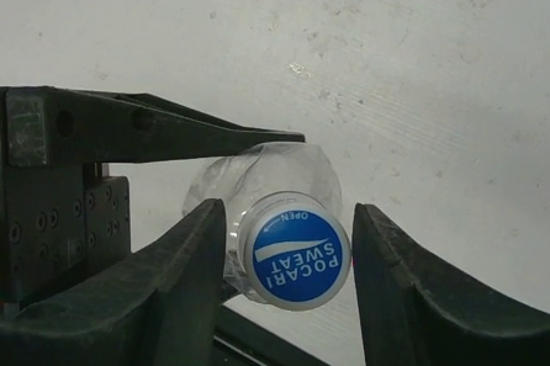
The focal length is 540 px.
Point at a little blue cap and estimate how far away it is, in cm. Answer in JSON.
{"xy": [295, 244], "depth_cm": 14.3}
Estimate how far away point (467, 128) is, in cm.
46.8
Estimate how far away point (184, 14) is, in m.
0.52
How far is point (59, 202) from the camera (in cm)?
17.5
